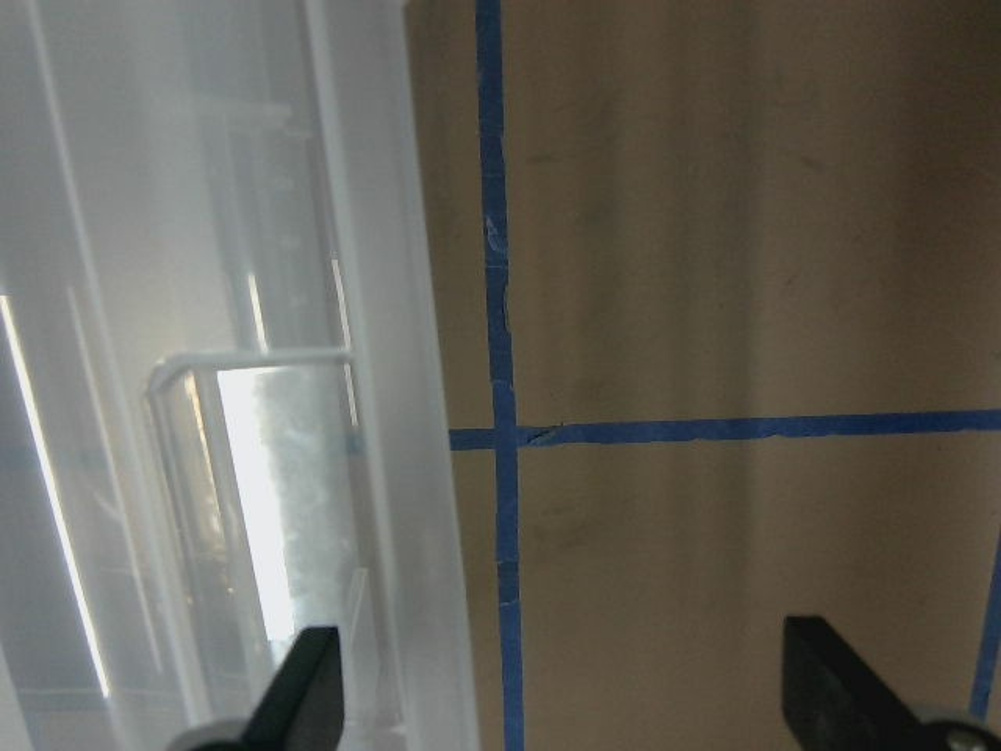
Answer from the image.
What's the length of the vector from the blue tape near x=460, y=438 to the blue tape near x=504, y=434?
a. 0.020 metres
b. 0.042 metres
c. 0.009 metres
a
